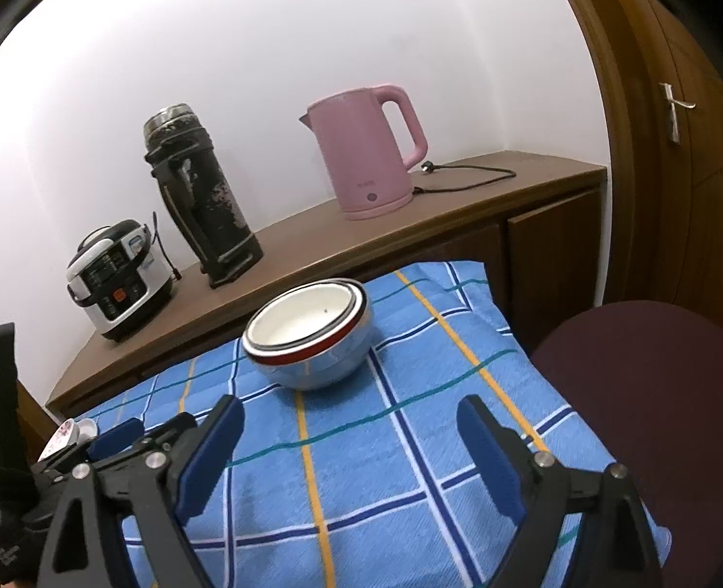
How far away does the surface at (294, 429) sit from the point where this was shot? Answer in a sentence. From where the picture was taken, the surface at (294, 429) is about 23.3 centimetres away.
How far away does the surface at (386, 562) sit from the point where this was shot? Answer in a sentence. From where the picture was taken, the surface at (386, 562) is about 11.8 centimetres away.
How far away does the surface at (393, 282) sit from the point where this was shot? Answer in a sentence. From where the picture was taken, the surface at (393, 282) is about 38.2 centimetres away.
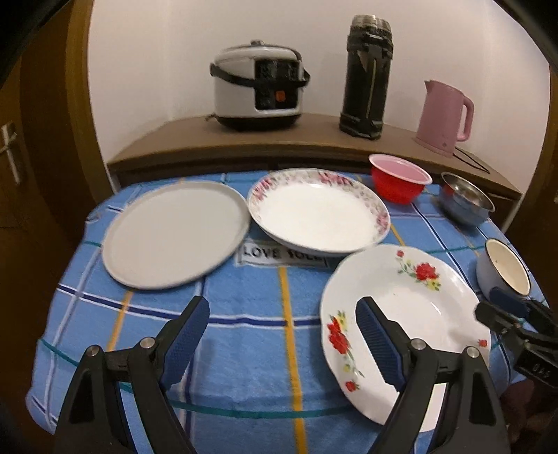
How far away does the surface at (170, 271) sit from the point where this was shot? Answer in a sentence. From where the picture was taken, the surface at (170, 271) is about 19.3 centimetres away.
How far away does the surface at (316, 346) sit from the point where this was shot? Answer in a sentence. From where the picture was taken, the surface at (316, 346) is about 15.0 centimetres away.
How far away does the surface at (209, 268) sit from the point where this was shot? Answer in a sentence. From where the picture was taken, the surface at (209, 268) is about 19.2 centimetres away.
